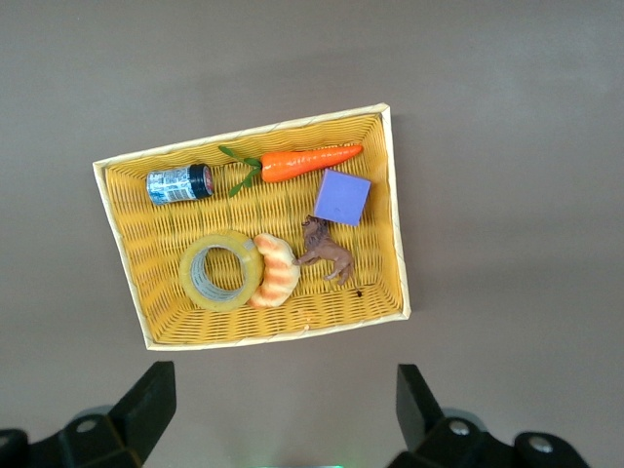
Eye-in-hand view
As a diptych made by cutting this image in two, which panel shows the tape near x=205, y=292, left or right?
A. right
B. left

B. left

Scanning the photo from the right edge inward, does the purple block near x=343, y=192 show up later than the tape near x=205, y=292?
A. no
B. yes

A. no

